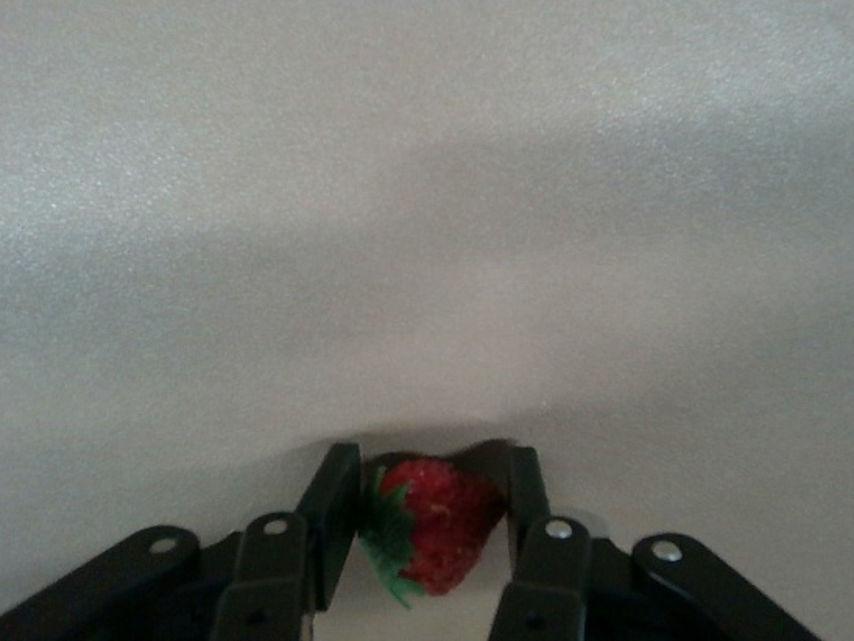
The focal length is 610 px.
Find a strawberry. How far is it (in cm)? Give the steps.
Location: (430, 515)
Edge pixels: (388, 587), (454, 467)
Size in the image = √((454 − 388)² + (587 − 467)²) = 137 px
Real size ≈ 3.0 cm
Depth = focal length × real size / size in the image = 610 × 3.0 / 137 = 13.4 cm
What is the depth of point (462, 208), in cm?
15.0
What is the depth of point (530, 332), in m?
0.155
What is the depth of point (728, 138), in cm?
15.1
